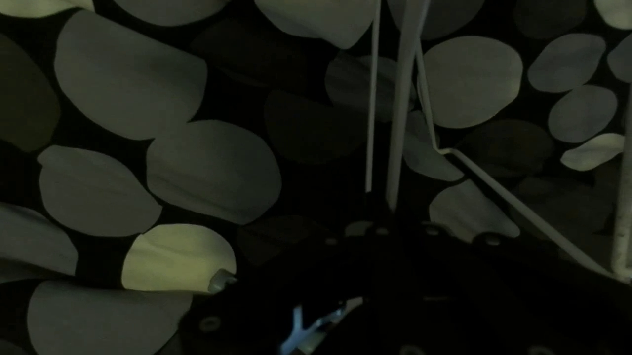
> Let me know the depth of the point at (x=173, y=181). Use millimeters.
282
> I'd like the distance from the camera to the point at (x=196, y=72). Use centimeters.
25.3
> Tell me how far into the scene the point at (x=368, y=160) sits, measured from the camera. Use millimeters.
294
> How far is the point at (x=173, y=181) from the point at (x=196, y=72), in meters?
0.086
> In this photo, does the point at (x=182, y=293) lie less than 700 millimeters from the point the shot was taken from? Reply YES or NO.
YES.
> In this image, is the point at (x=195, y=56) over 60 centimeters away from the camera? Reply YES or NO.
NO.
